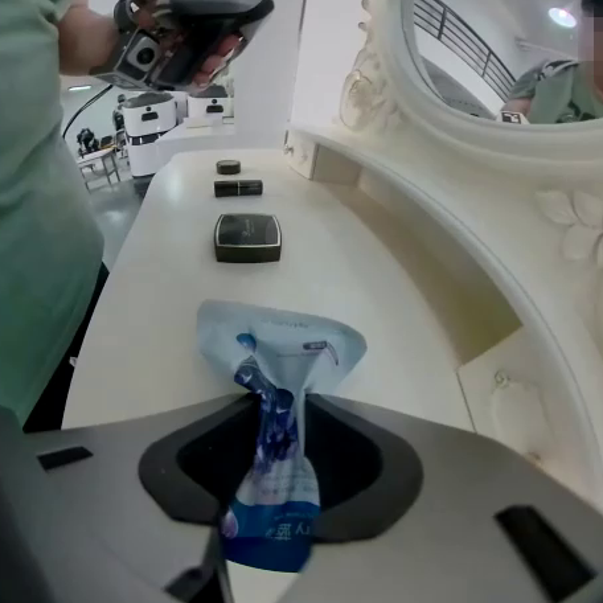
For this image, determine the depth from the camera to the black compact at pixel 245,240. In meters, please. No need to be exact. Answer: 0.18 m
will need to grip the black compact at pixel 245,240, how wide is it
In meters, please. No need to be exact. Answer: 0.06 m
